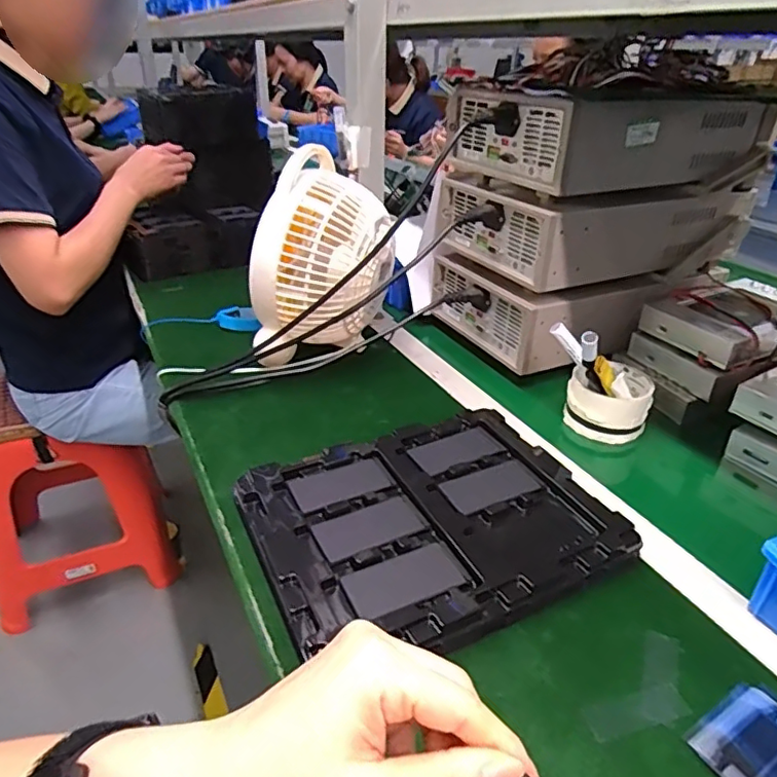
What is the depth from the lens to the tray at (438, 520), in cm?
48.0
